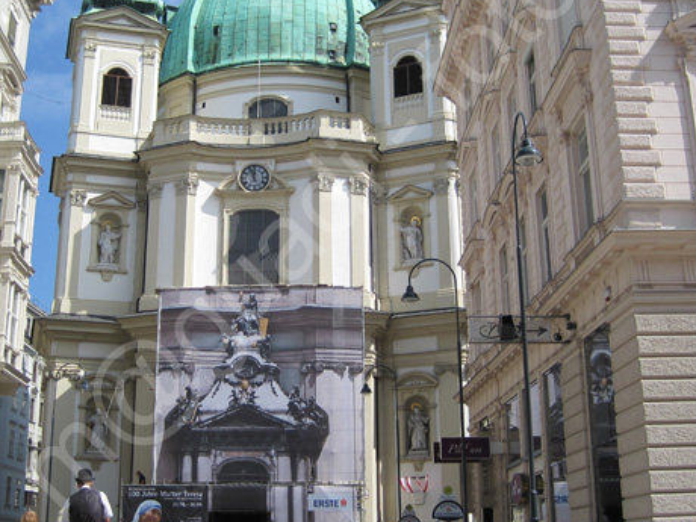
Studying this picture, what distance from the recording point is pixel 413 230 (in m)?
46.0

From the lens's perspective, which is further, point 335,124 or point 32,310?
point 32,310

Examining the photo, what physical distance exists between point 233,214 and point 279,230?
2.27 meters

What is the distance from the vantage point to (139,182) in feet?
154

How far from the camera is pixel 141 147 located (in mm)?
47486

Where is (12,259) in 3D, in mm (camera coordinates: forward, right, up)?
(36584, -12168, 54)

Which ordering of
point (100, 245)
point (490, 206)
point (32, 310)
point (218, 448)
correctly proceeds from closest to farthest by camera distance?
point (490, 206) < point (218, 448) < point (100, 245) < point (32, 310)

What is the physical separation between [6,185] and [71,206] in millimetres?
8674

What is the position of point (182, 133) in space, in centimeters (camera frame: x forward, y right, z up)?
(4594, -754, 578)

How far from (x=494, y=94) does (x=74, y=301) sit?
23931 millimetres

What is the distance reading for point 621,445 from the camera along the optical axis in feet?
57.5

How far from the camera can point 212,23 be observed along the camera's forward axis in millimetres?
53723

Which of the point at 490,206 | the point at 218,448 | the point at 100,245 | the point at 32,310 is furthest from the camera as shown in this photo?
the point at 32,310

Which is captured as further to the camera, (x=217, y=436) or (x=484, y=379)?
(x=217, y=436)

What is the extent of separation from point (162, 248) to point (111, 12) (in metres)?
12.9

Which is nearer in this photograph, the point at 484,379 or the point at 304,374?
the point at 484,379

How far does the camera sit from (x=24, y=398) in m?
62.6

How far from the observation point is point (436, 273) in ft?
147

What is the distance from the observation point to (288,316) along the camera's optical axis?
40128 mm

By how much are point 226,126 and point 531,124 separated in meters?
25.9

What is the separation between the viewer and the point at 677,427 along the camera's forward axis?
16.5 m

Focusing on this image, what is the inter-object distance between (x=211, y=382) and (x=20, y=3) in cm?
1774

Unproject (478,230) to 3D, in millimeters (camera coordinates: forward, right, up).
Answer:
(30143, 3869, 898)
